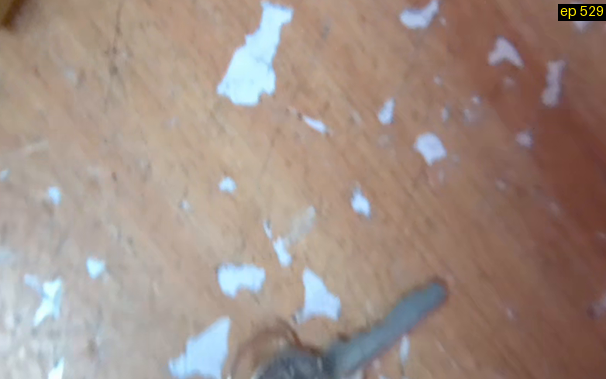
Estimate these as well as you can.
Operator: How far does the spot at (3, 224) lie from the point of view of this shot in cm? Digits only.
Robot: 9.6
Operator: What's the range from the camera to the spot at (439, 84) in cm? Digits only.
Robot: 10.6
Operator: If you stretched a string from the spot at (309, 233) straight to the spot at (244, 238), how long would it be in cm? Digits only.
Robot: 1.3
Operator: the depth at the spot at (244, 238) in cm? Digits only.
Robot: 10.0
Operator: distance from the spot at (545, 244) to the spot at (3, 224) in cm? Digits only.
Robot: 10.5
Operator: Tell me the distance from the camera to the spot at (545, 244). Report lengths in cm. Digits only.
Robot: 10.6
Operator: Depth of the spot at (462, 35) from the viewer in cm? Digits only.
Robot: 10.7
